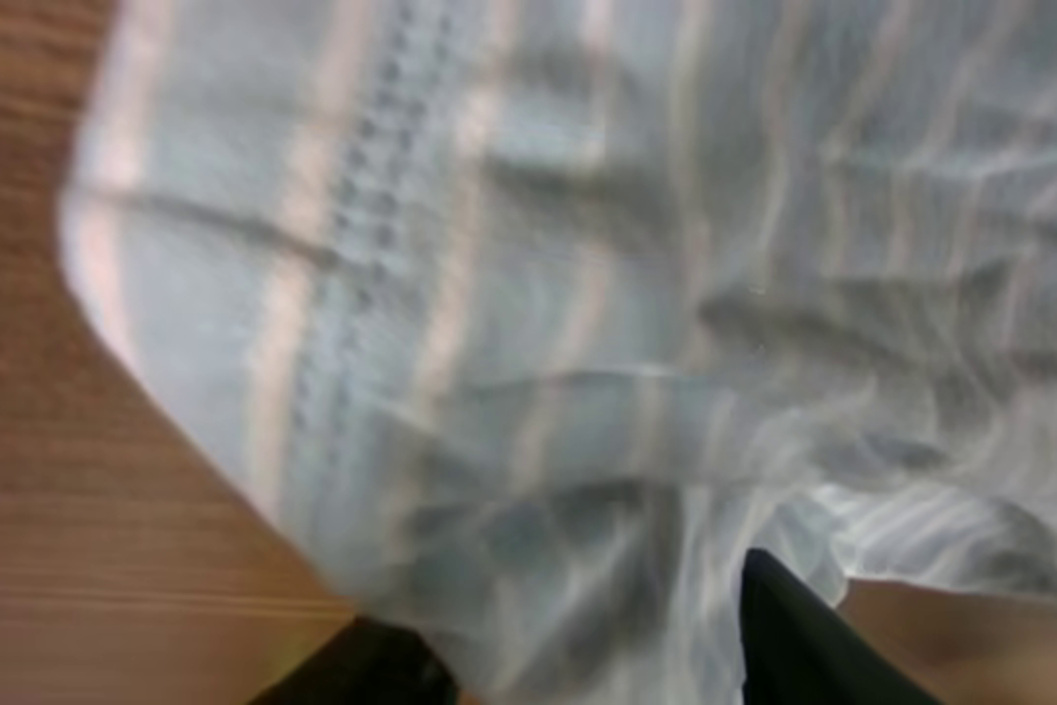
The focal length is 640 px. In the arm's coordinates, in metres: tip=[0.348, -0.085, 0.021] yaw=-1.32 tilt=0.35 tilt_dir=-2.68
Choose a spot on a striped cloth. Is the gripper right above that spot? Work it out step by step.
Striped cloth: pixel (601, 290)
Spot straight below the gripper: (595, 513)
Error right in the picture ≈ 0.002 m
Error up in the picture ≈ 0.039 m
Picture right, in the arm's axes = (cos(yaw), sin(yaw)) = (cos(-1.32), sin(-1.32)) = (0.248, -0.969)
Picture up, in the arm's axes = (-sin(yaw), cos(yaw)) = (0.969, 0.248)
Move = error right × picture right + error up × picture up = 0.002 × (0.248, -0.969) + 0.039 × (0.969, 0.248) = (0.038, 0.008) m
Goal = tip + move = (0.348, -0.085) + (0.038, 0.008) = (0.386, -0.077) m
Distance to move = √(0.038² + 0.008²) = 0.039 m
Lined up (within 0.02 m)? 0.039 ≥ 0.02, so no
